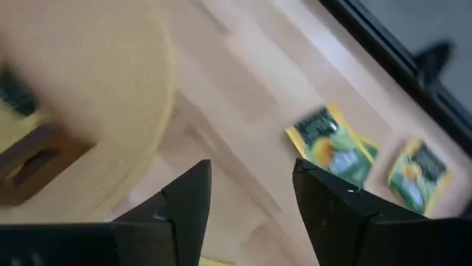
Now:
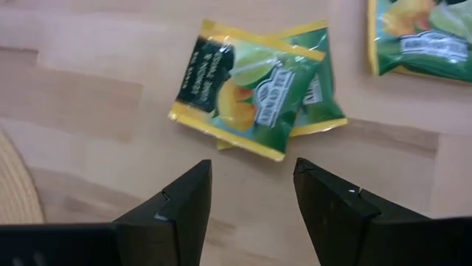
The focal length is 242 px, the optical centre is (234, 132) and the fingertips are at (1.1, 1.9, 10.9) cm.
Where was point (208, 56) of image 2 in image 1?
[324, 119]
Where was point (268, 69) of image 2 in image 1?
[348, 147]
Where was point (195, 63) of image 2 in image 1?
[316, 117]
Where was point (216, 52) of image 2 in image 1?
[329, 121]
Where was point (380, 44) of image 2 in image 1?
[395, 174]
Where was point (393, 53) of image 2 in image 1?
[397, 182]
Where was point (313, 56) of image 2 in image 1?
[369, 158]
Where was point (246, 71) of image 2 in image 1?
[338, 140]
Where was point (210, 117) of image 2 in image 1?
[306, 148]
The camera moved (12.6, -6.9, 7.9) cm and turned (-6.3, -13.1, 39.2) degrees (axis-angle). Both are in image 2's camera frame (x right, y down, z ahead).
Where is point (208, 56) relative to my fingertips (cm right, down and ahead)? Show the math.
Same point in image 1: (324, 119)
Lens distortion: small
Corrected for the turn = (324, 119) rotated by (6.3, 13.1, -39.2) degrees = (349, 9)
Disparity in x = 349 - 208 = 141 px
Pixels from centre = 349 - 234 = 115 px
Depth = (focal length * move right - pixels from centre * move ahead) / disparity = (242 * 12.6 - 115 * 7.9) / 141 = (3049.2 - 908.5) / 141 = 2140.7 / 141 = 15.2 cm
Right of the camera = (x - centre x) * depth / focal length = (208 - 234) * 15.2 / 242 = -1.6 cm
Down from the camera = (y - centre y) * depth / focal length = (56 - 132) * 15.2 / 242 = -4.8 cm
Offset = (right, down, depth) - fingertips = (-1.6, -4.8, 15.2) - (1.1, 1.9, 10.9) = (-2.7, -6.7, 4.3) cm
Is that point where the fingertips would close? no
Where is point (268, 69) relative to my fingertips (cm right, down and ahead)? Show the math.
Same point in image 1: (348, 147)
Lens distortion: small
Corrected for the turn = (348, 147) rotated by (6.3, 13.1, -39.2) degrees = (394, 14)
Disparity in x = 394 - 268 = 126 px
Pixels from centre = 394 - 234 = 160 px
Depth = (focal length * move right - pixels from centre * move ahead) / disparity = (242 * 12.6 - 160 * 7.9) / 126 = (3049.2 - 1264) / 126 = 1785.2 / 126 = 14.2 cm
Right of the camera = (x - centre x) * depth / focal length = (268 - 234) * 14.2 / 242 = 2.0 cm
Down from the camera = (y - centre y) * depth / focal length = (69 - 132) * 14.2 / 242 = -3.7 cm
Offset = (right, down, depth) - fingertips = (2.0, -3.7, 14.2) - (1.1, 1.9, 10.9) = (0.9, -5.6, 3.3) cm
Is that point where the fingertips would close? no
